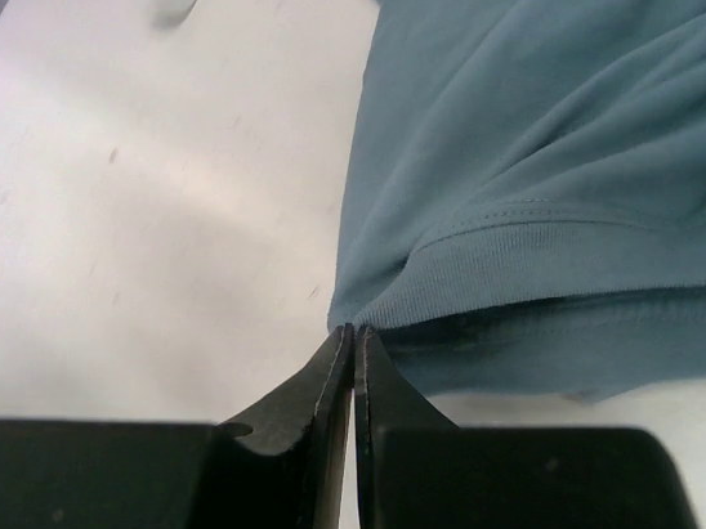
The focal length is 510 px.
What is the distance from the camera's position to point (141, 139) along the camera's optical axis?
1.126 feet

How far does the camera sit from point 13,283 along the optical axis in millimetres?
366

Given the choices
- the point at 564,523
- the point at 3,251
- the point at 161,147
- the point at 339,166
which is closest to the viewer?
the point at 564,523

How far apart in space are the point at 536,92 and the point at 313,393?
0.522 ft

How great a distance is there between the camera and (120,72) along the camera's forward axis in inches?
14.67

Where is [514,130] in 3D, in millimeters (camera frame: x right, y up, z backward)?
(63, 52, -196)

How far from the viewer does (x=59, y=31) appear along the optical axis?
1.390 ft

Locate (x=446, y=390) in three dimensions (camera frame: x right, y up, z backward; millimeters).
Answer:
(34, -46, -181)

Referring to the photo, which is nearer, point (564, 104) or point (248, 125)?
point (564, 104)

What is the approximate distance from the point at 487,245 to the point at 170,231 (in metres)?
0.216

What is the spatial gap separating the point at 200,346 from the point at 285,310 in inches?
2.21

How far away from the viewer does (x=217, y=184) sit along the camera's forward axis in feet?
0.990

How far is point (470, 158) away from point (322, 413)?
0.458 feet

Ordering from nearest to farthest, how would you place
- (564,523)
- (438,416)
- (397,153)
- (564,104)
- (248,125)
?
(564,523) → (438,416) → (564,104) → (397,153) → (248,125)

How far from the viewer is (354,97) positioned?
0.273 metres

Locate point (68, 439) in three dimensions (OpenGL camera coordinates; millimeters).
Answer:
(-19, -12, -34)

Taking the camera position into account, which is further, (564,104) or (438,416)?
(564,104)

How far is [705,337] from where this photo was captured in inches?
6.05

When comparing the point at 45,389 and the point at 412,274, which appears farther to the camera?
the point at 45,389

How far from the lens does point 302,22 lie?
305mm

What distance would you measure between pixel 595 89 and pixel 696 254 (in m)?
0.069

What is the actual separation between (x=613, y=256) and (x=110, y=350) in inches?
10.99

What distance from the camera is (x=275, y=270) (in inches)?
10.51
